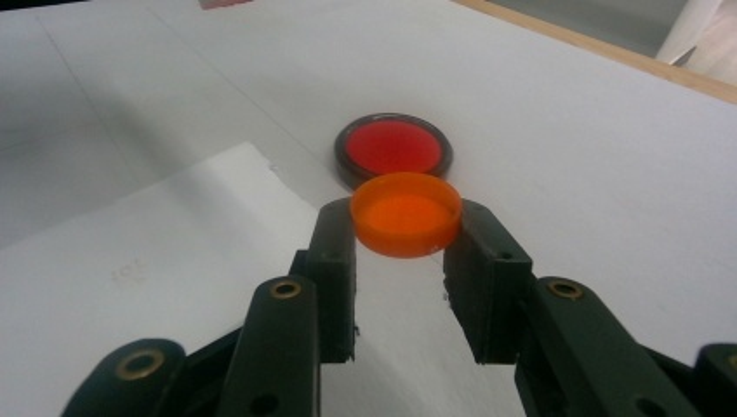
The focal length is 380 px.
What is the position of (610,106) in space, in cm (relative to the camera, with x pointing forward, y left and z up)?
(28.4, -18.4, 7.7)

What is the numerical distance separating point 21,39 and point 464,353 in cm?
43.1

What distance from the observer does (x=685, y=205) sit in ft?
0.690

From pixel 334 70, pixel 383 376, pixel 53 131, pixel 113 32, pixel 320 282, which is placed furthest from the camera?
pixel 113 32

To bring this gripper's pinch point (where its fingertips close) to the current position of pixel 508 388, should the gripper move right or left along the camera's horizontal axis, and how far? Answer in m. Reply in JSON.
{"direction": "right", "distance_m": 0.043}

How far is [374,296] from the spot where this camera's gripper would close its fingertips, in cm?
6.1

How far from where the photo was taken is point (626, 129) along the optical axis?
10.33 inches

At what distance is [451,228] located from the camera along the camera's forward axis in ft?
0.277

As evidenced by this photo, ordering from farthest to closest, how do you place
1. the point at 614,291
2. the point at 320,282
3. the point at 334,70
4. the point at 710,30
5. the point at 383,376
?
the point at 710,30 → the point at 334,70 → the point at 614,291 → the point at 383,376 → the point at 320,282

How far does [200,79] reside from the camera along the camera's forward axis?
0.291 metres

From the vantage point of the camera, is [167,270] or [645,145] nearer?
[167,270]

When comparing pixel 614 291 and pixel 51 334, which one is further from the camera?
pixel 614 291

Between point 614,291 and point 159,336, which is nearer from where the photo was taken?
point 159,336

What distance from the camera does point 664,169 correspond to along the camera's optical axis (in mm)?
233

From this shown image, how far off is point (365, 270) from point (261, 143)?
11.5 cm

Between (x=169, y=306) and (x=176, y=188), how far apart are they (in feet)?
0.247

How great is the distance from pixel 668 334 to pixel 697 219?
85 millimetres

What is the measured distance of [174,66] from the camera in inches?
11.96

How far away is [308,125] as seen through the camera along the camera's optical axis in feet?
0.828

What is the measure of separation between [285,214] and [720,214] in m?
0.236

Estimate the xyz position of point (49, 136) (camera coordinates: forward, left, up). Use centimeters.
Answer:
(23.5, 20.0, 4.5)

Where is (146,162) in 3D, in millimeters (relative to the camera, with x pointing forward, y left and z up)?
(221, 130, 27)

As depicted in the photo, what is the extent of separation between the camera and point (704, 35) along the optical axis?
1461 mm

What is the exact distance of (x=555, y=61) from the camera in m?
0.336

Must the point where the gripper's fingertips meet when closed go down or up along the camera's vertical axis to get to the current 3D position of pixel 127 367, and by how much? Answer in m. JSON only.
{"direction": "down", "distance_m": 0.016}

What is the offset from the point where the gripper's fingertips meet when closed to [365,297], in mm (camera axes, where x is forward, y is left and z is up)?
(51, 10, -32)

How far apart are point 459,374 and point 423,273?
4.6 cm
